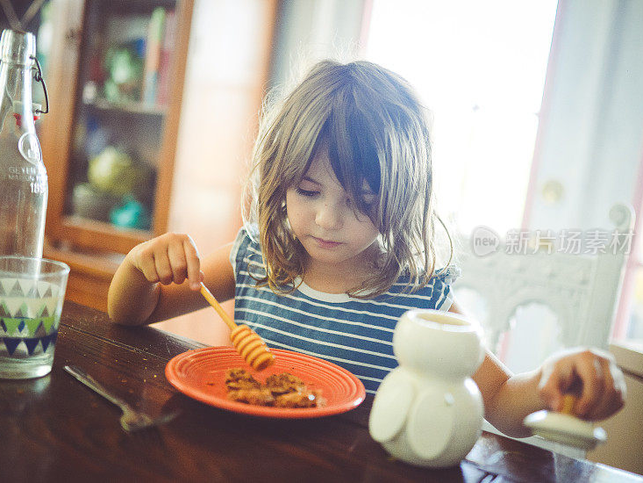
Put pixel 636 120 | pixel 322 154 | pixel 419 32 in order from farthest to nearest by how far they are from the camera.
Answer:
pixel 419 32 → pixel 636 120 → pixel 322 154

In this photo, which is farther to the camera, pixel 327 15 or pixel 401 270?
pixel 327 15

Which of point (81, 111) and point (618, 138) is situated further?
point (81, 111)

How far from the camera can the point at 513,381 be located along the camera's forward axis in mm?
786

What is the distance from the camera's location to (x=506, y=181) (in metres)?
2.01

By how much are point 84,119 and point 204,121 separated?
580mm

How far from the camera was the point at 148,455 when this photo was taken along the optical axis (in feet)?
1.58

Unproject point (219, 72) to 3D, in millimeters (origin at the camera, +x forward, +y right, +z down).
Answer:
(2021, -354, -588)

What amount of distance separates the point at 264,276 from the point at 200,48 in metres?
1.13

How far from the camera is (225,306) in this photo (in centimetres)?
210

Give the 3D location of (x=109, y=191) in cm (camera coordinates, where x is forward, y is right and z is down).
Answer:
(230, -84, -20)

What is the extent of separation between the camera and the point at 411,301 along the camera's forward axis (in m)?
1.02

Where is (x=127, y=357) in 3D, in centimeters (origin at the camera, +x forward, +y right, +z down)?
(74, -25, 15)

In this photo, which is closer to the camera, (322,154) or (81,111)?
(322,154)

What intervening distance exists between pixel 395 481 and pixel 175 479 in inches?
7.1

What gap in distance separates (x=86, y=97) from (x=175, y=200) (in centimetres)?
65

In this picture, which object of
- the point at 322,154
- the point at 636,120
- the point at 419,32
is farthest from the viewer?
the point at 419,32

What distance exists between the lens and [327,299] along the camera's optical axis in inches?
40.6

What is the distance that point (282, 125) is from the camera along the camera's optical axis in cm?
98

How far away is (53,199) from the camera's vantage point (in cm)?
227

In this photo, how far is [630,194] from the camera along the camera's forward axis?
1.78 meters

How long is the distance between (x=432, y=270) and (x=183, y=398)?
53cm

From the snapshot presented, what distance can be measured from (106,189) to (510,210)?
1538 mm
